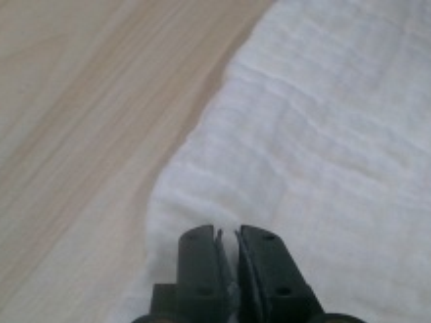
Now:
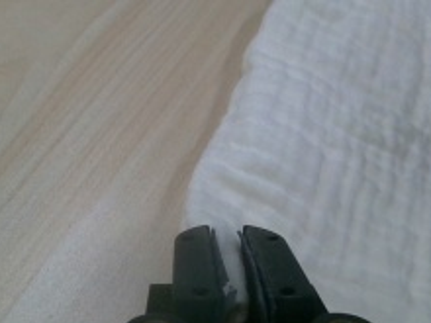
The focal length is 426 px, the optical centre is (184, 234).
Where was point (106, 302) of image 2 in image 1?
[134, 249]
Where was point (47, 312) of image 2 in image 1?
[80, 256]
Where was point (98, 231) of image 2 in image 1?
[128, 187]
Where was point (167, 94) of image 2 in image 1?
[196, 62]
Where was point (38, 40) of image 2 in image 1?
[77, 17]
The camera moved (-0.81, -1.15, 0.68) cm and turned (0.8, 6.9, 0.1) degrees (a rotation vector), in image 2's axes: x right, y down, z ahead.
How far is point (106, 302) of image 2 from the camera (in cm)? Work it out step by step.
Same point in image 1: (134, 249)
Lens distortion: small
Without the rotation = (134, 249) rotated by (-0.8, -6.9, -0.1) degrees = (81, 255)
Parallax in y = 255 - 302 = -47 px
Pixels from centre = 255 - 234 = 21 px
Depth = (focal length * move down - pixels from centre * move ahead) / parallax = (426 * (-1.15) - 21 * 0.68) / (-47) = (-489.9 - 14.28) / (-47) = -504.18 / (-47) = 10.7 cm
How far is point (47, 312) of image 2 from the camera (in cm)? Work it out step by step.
Same point in image 1: (80, 256)
Lens distortion: small
Without the rotation = (80, 256) rotated by (-0.8, -6.9, -0.1) degrees = (24, 263)
Parallax in y = 263 - 312 = -49 px
Pixels from centre = 263 - 234 = 29 px
Depth = (focal length * move down - pixels from centre * move ahead) / parallax = (426 * (-1.15) - 29 * 0.68) / (-49) = (-489.9 - 19.72) / (-49) = -509.62 / (-49) = 10.4 cm
